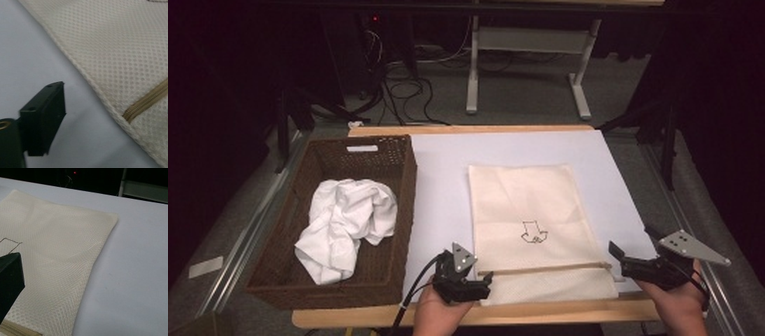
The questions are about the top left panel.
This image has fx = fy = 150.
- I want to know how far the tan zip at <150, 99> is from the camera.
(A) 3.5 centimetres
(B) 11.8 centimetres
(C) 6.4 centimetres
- B
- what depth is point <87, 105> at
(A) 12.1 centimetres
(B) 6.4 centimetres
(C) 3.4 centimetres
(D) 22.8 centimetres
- A
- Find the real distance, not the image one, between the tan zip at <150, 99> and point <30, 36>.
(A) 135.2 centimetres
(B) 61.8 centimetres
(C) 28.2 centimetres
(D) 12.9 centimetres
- D
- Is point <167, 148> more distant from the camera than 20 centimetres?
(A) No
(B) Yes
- A
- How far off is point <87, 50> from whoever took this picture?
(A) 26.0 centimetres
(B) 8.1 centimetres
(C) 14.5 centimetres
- C
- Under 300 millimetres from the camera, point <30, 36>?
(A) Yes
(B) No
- A
